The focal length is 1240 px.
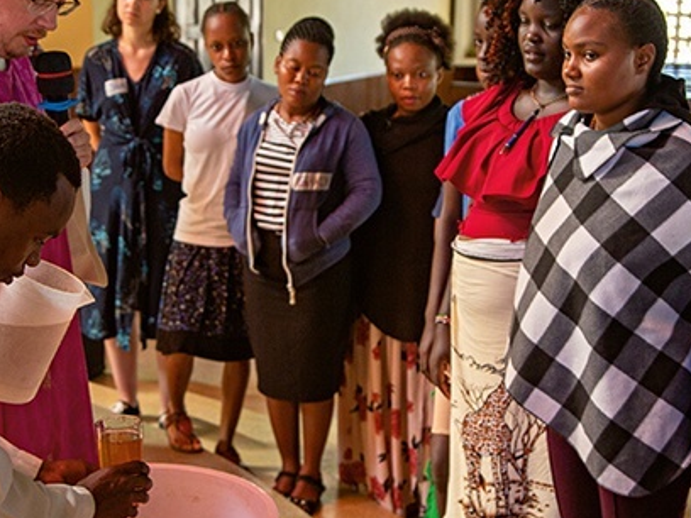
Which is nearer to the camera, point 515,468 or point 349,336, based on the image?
point 515,468

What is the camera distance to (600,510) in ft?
7.80

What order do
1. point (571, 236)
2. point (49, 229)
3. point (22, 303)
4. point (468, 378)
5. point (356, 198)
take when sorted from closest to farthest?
point (49, 229)
point (22, 303)
point (571, 236)
point (468, 378)
point (356, 198)

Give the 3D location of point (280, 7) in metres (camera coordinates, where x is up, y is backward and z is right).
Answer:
(1.80, -8.82, -0.47)

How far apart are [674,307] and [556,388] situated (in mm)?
282

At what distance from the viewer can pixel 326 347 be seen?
3.80 meters

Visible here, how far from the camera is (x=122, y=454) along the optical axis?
6.10 feet

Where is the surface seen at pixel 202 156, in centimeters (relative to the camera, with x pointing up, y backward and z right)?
(33, -402, -47)

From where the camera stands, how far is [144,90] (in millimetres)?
4202

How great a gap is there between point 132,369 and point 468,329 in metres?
1.94

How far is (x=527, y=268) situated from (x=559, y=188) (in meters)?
0.17

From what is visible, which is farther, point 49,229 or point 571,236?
point 571,236

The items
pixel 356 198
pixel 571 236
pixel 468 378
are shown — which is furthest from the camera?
pixel 356 198

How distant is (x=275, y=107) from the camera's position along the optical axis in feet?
12.4

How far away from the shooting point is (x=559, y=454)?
239 centimetres

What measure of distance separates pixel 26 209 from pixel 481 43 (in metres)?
1.67

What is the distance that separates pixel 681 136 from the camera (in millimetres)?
2254

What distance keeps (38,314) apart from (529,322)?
100cm

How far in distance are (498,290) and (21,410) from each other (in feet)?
3.40

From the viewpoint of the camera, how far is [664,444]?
2.24 m

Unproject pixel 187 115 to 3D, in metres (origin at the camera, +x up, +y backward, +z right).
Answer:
(0.47, -4.07, -0.52)

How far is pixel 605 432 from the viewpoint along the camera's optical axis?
2.27 m

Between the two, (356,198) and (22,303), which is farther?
(356,198)
